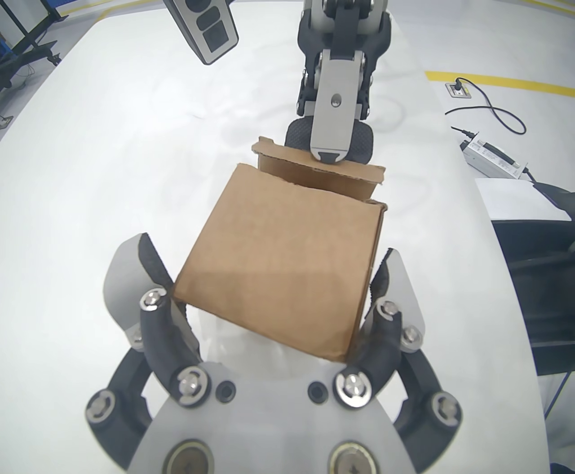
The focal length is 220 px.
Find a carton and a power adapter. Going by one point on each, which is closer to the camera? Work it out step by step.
Carton: at (278, 264), depth ≈ 9.9 cm
Power adapter: at (490, 156), depth ≈ 86.0 cm
Compare the depths: 9.9 < 86.0
Closer: carton
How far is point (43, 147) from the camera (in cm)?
24.8
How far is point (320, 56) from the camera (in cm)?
10.7
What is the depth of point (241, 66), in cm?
29.6
